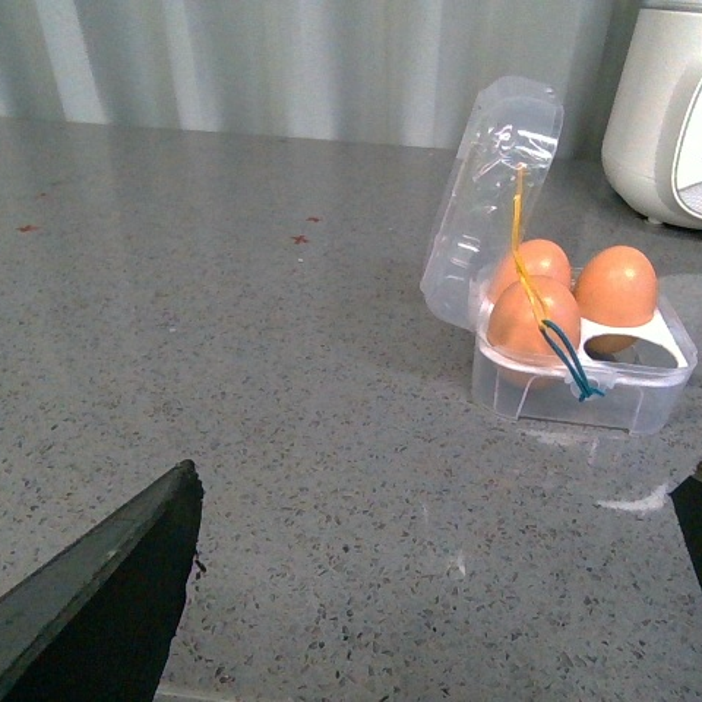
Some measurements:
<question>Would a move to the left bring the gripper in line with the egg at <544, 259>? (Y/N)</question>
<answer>N.</answer>
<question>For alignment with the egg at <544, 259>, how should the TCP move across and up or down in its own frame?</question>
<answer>Right: 71 millimeters / down: 33 millimeters.</answer>
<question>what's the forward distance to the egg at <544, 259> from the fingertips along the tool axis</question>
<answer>Approximately 201 millimeters.</answer>
